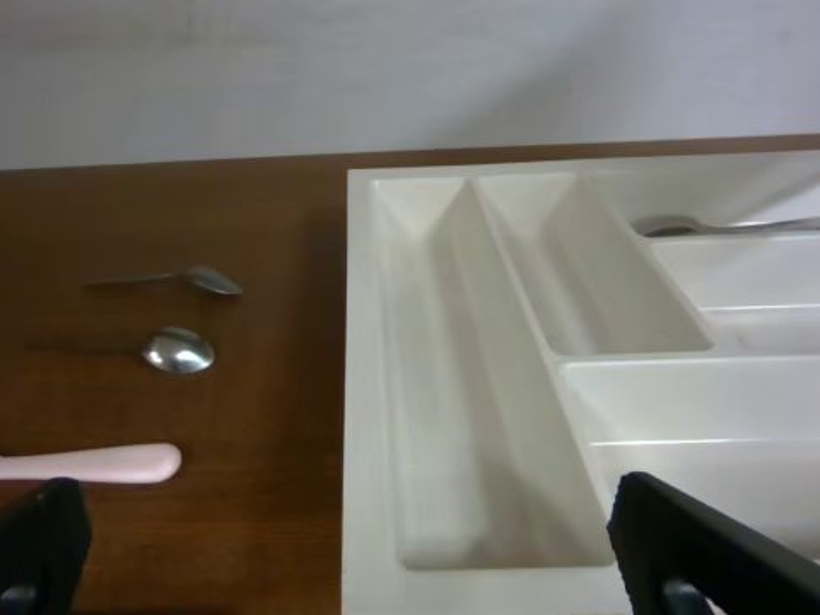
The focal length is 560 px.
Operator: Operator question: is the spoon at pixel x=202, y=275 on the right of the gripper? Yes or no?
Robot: no
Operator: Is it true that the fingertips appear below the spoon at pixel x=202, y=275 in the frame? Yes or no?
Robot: Yes.
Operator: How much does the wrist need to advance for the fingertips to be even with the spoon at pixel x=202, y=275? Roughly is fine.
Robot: The spoon at pixel x=202, y=275 is 29 centimeters ahead.
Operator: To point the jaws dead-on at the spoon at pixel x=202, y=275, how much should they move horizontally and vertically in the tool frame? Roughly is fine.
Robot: It's 11 centimeters left and 8 centimeters down.
